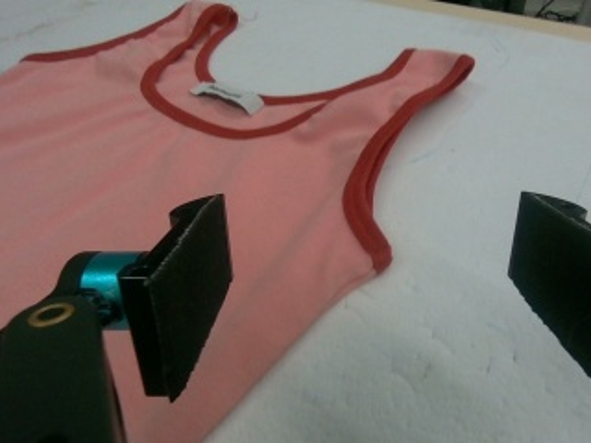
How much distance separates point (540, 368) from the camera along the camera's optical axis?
12.5 cm

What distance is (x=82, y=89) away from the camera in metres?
0.307

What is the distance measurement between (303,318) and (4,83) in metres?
0.318

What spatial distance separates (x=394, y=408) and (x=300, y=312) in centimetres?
4.8

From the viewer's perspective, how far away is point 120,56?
0.324m

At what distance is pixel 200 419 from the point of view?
5.19 inches

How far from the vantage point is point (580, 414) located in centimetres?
11.3

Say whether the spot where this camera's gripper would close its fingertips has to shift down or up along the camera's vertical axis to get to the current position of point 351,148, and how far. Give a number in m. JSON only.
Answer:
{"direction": "up", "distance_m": 0.046}

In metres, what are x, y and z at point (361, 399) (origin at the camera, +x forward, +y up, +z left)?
(0.129, -0.058, -0.022)

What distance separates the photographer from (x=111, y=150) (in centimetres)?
24.4

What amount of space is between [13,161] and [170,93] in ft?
0.334

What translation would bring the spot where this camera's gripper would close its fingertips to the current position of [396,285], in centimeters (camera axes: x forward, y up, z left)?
(4.6, -1.9, -2.2)

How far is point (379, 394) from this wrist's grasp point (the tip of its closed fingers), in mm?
54

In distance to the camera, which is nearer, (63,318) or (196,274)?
(63,318)

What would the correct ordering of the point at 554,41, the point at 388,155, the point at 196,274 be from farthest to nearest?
the point at 554,41, the point at 388,155, the point at 196,274

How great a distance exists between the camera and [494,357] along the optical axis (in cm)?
13.1

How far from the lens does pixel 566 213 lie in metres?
0.080

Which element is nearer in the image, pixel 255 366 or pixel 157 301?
pixel 157 301

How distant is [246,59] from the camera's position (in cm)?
30.7

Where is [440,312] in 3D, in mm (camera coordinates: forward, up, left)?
(146, -34, -54)

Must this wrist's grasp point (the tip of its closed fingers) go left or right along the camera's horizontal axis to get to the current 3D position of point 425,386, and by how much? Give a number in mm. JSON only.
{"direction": "right", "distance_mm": 24}

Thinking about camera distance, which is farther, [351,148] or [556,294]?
[351,148]

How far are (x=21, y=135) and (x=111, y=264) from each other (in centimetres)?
24.4

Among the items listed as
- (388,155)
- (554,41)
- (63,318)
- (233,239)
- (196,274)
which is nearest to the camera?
(63,318)

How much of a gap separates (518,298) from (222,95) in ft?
0.685

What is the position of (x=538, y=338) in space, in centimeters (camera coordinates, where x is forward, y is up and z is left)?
(13.2, -4.1, -8.5)

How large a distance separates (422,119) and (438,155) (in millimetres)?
35
